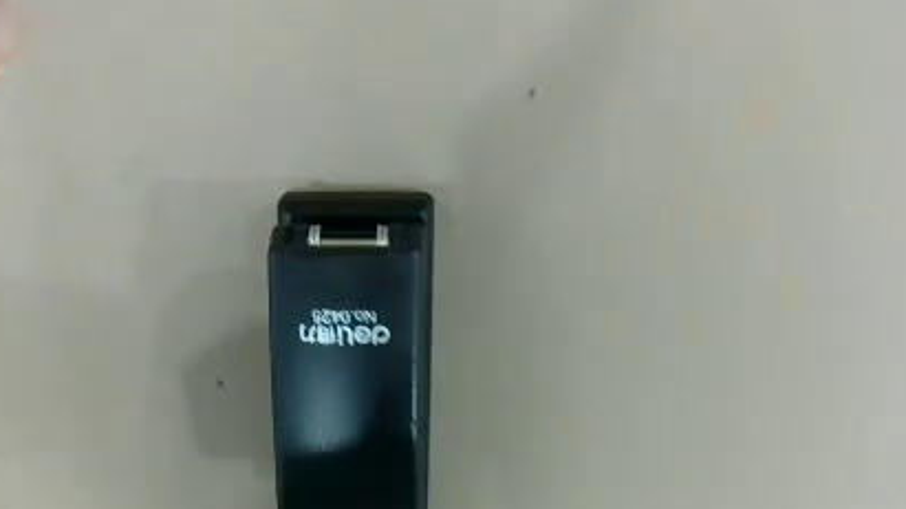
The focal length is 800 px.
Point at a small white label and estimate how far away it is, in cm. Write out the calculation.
Location: (331, 325)
Edge pixels: (300, 327), (386, 327)
Size in the image = 386 − 300 = 86 px
True size ≈ 1.5 cm
Distance from the camera = focal length × true size ÷ size in the image = 800 × 1.5 ÷ 86 = 14.0 cm
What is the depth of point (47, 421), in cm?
19.5
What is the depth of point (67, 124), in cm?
15.9
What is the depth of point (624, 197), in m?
0.17
